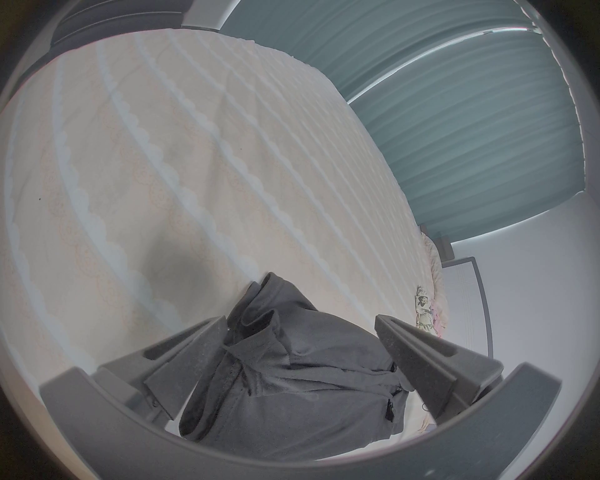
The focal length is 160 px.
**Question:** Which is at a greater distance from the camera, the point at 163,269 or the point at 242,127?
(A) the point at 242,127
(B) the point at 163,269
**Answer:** A

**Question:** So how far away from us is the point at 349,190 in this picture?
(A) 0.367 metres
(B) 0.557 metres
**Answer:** A

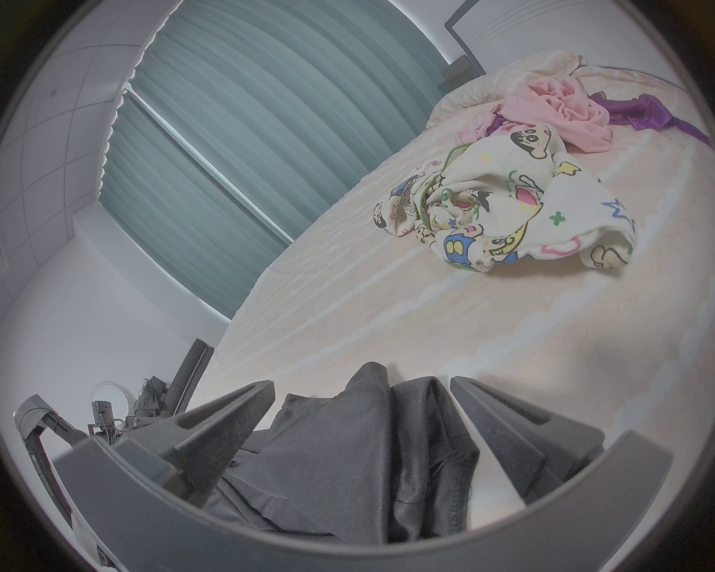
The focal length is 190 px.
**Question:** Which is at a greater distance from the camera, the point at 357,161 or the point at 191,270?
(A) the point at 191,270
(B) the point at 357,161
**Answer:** A

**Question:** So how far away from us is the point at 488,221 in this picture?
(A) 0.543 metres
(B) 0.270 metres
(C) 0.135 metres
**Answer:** C

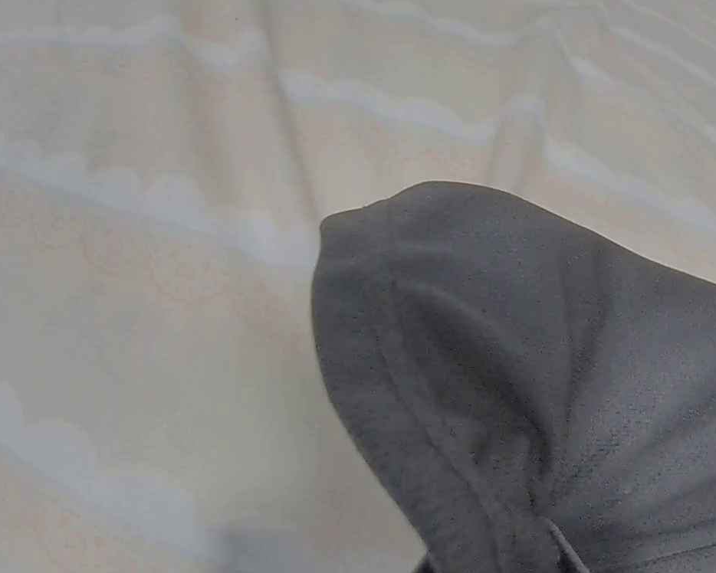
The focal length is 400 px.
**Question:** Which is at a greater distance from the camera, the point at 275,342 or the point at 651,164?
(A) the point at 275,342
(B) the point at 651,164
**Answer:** B

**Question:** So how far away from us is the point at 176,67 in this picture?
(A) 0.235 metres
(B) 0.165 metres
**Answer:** B

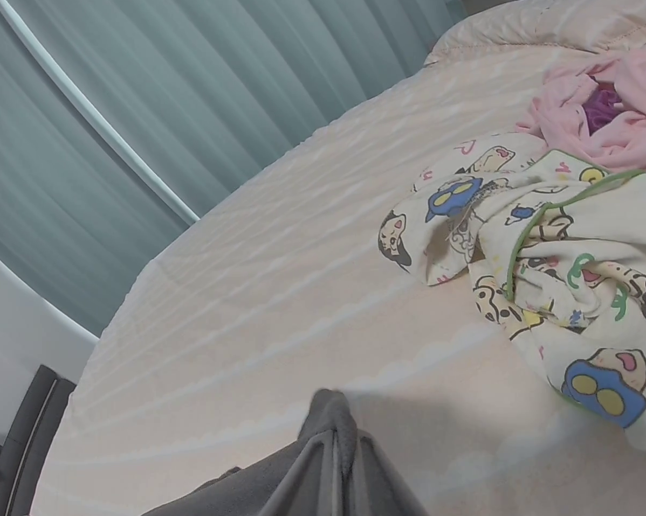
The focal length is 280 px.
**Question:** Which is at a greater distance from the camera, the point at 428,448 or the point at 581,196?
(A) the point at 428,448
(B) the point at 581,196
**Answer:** A

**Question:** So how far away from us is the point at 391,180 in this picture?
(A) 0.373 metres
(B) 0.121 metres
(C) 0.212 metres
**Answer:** A

